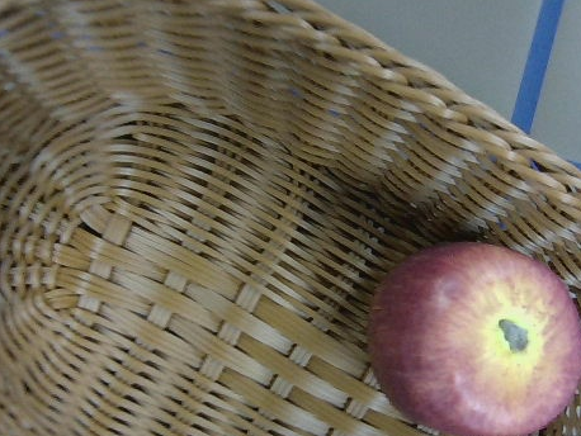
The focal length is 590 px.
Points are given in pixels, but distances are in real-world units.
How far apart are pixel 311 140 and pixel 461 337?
0.336 ft

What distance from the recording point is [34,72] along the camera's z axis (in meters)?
0.23

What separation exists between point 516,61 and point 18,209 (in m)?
0.23

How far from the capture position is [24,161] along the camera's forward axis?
25.0cm

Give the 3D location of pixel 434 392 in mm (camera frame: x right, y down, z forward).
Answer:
(50, 61, 199)

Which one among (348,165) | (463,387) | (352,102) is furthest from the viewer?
(348,165)

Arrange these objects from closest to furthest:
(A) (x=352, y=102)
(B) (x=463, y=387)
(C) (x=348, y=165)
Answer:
(B) (x=463, y=387), (A) (x=352, y=102), (C) (x=348, y=165)

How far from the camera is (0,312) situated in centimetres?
25.7

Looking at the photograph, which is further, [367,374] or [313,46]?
[367,374]

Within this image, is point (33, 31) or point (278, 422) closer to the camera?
point (33, 31)

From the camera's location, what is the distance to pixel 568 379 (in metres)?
0.20

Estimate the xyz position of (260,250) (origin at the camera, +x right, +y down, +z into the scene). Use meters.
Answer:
(-0.013, 0.014, 0.261)

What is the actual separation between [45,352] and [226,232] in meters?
0.09

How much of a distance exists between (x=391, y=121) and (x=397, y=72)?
22mm

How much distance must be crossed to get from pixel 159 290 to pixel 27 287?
0.05m

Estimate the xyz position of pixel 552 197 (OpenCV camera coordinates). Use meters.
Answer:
(0.096, -0.008, 0.207)

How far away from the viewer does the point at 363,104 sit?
0.22m

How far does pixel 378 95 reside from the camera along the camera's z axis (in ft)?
0.70

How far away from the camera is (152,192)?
25.7 centimetres

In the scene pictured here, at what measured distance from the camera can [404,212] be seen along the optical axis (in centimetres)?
25.6

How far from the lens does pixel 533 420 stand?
0.20 meters

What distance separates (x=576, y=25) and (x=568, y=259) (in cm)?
11.2

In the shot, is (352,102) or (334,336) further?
(334,336)
